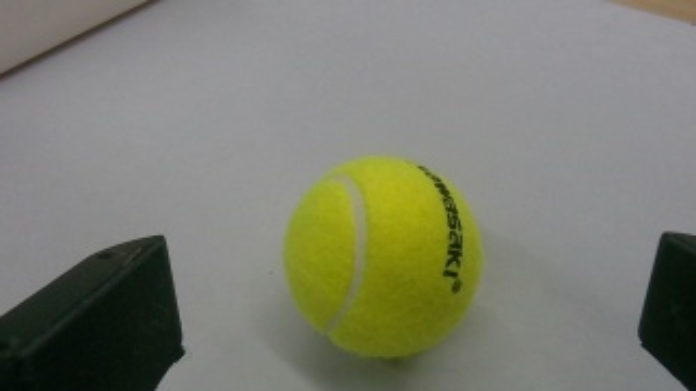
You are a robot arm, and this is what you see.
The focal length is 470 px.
What's the actual width across the ball, in inches? About 2.4 in.
Looking at this photo, what's the depth of the ball, in inches? About 5.1 in.
